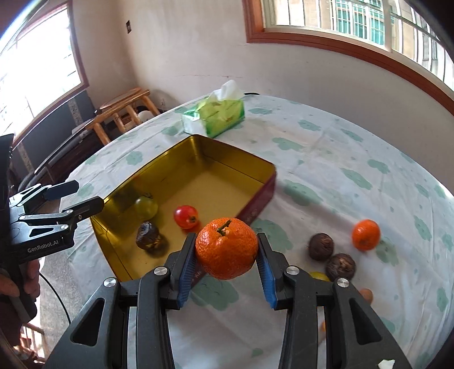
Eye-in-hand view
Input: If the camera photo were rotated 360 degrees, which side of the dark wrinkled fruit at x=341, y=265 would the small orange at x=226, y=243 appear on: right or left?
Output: left
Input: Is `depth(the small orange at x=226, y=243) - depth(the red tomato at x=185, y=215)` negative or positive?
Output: negative
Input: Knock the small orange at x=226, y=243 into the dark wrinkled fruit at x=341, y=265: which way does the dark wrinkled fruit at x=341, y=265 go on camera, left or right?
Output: right
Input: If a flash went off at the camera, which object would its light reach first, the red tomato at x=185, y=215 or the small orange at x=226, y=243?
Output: the small orange
